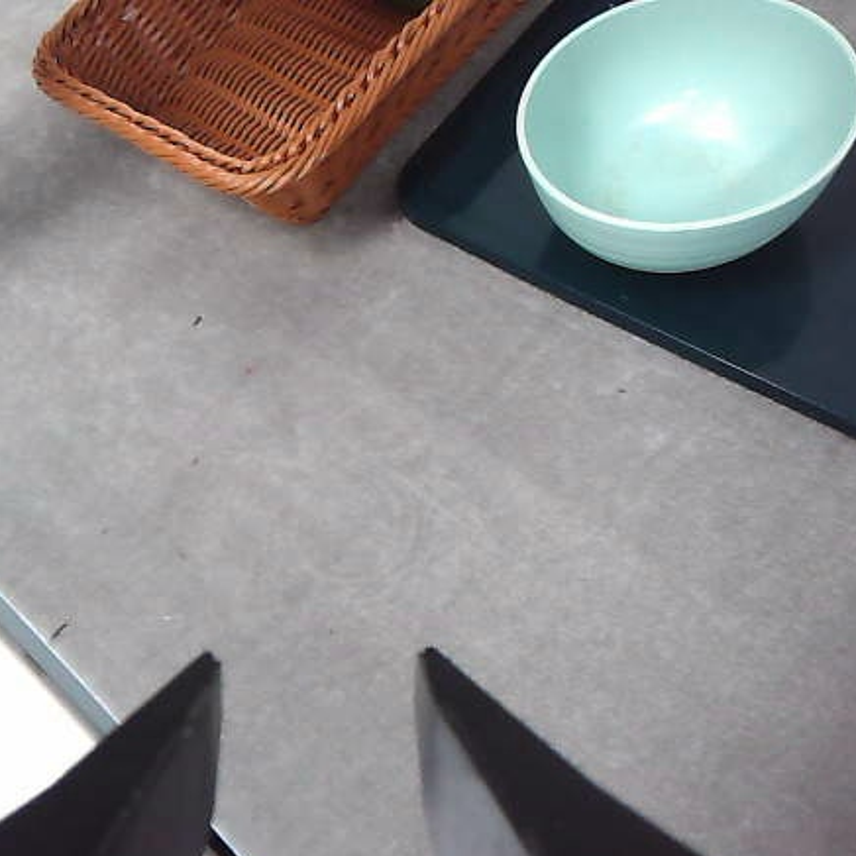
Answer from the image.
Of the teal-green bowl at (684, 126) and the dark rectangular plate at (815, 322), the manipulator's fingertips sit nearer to the dark rectangular plate.
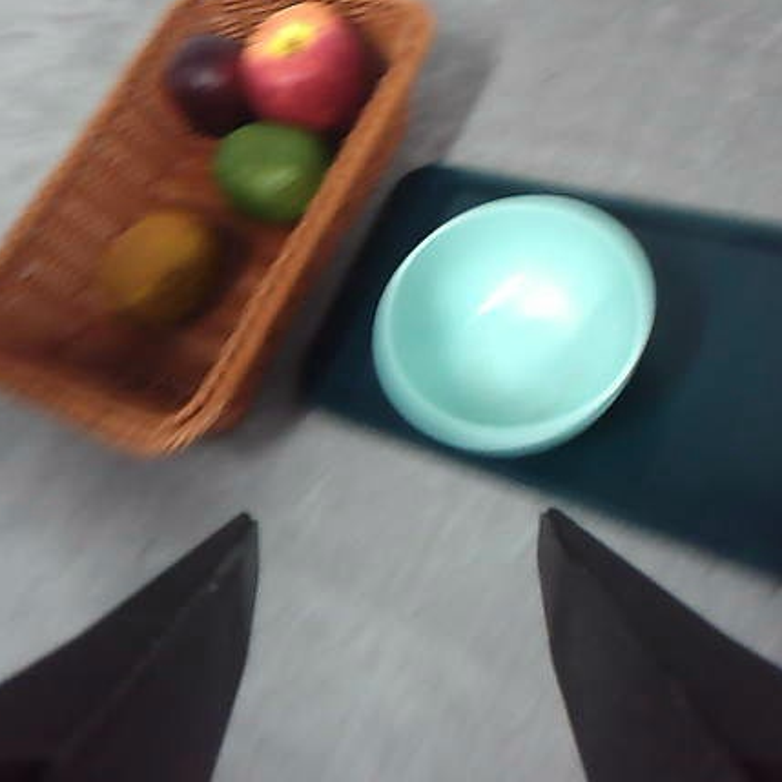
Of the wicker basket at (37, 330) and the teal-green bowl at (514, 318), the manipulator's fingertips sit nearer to the teal-green bowl.
